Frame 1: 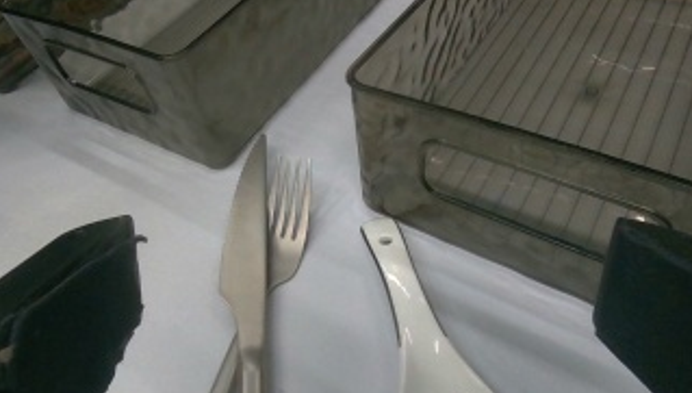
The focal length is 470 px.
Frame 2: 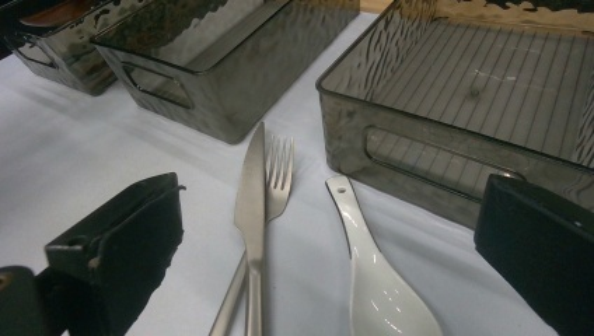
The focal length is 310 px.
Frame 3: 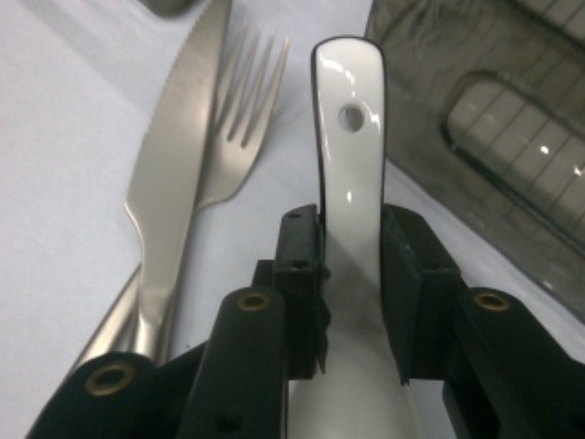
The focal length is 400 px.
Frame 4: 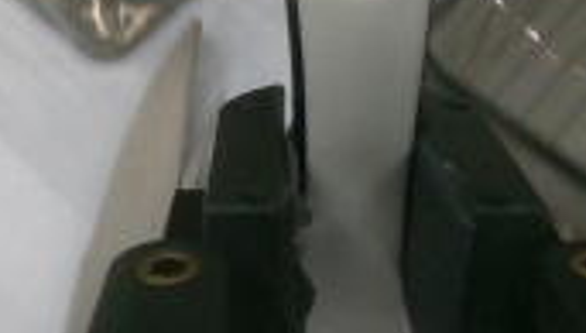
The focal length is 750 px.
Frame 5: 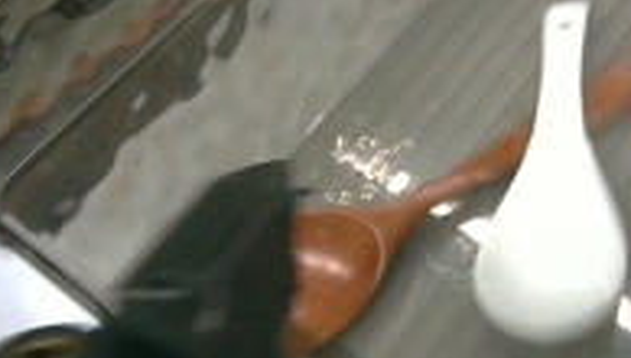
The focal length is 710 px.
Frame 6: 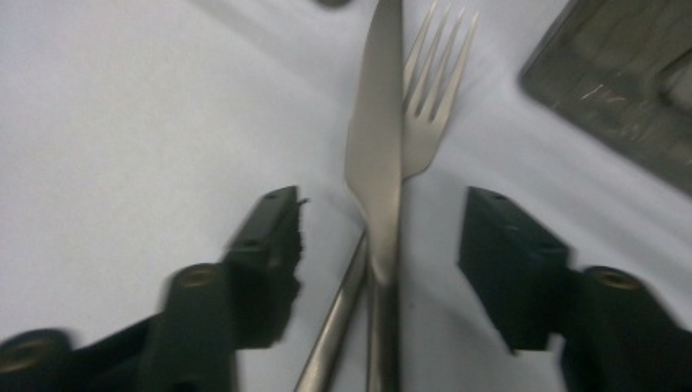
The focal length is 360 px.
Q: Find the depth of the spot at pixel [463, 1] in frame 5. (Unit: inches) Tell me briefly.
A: The spot at pixel [463, 1] in frame 5 sits about 11.0 inches away.
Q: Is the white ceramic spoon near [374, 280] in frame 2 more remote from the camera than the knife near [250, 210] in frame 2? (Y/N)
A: N
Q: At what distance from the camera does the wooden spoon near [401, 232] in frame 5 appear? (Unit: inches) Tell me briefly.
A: Roughly 8.6 inches from the viewpoint.
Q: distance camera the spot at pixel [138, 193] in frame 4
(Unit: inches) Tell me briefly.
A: The camera is 7.3 inches from the spot at pixel [138, 193] in frame 4.
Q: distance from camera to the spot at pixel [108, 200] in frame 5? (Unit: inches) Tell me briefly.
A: 8.4 inches.
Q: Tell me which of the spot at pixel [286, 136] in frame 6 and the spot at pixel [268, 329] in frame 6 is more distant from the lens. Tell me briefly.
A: The spot at pixel [286, 136] in frame 6 lies farther out.
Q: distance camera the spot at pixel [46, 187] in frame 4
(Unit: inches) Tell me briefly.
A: Somewhere near 7.9 inches.
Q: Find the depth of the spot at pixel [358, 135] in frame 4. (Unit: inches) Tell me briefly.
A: The depth is 3.3 inches.
